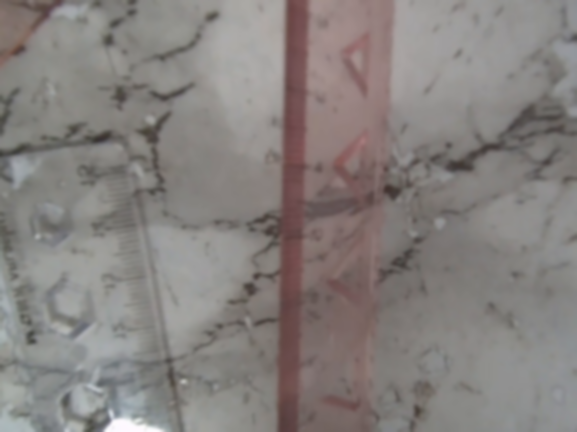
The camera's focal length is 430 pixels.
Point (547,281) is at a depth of 9 centimetres.
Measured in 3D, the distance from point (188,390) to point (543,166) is 9 centimetres.
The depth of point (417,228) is 9 centimetres.
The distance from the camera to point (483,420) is 9 centimetres.
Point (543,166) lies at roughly 8 centimetres from the camera.
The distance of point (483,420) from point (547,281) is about 3 centimetres.
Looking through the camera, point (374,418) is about 9 centimetres away.
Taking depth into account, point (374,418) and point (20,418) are 8 centimetres apart.
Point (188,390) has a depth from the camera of 9 centimetres.
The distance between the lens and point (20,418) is 10 centimetres.
